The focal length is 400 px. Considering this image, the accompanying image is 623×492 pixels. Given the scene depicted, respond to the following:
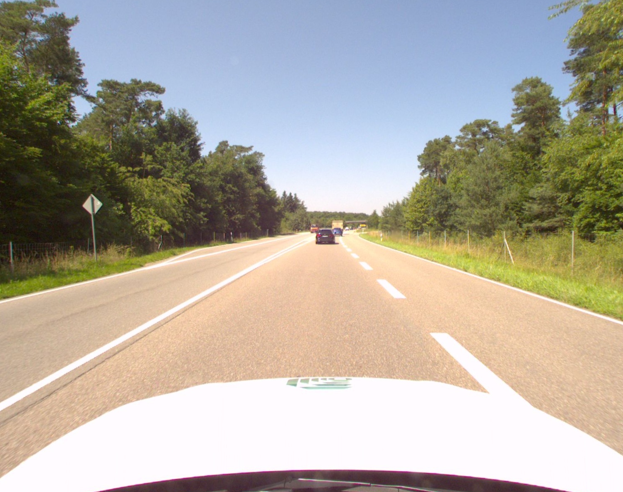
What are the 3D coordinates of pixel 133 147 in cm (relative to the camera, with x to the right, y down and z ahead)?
(-1632, -895, 3650)

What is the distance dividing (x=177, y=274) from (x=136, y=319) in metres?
6.72

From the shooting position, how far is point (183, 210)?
36.9 m

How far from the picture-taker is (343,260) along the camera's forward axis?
18574 millimetres

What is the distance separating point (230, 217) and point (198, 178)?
27574 millimetres

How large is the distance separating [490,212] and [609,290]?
82.6 feet

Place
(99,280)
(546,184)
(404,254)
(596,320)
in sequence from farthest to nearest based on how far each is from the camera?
(546,184)
(404,254)
(99,280)
(596,320)

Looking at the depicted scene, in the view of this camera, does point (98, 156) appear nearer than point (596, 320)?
No

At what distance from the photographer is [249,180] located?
6864 cm

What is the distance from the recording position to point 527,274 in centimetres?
1208

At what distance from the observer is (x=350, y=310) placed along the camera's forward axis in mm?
7388

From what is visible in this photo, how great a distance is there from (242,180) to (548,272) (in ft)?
190

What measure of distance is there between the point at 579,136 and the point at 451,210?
13762 millimetres

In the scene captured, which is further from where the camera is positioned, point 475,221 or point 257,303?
point 475,221

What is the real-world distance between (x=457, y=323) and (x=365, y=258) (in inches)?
517

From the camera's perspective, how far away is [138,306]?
316 inches

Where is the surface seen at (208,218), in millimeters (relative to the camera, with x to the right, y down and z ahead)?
(-13770, -3680, 53867)

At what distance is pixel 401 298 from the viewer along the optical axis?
28.3 ft

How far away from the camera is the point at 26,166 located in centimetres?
1830

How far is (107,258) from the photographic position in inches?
744

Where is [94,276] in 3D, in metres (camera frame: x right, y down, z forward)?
(-6.76, 0.92, 12.67)

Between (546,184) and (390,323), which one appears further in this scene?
(546,184)

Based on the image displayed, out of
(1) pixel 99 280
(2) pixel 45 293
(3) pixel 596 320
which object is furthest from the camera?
(1) pixel 99 280
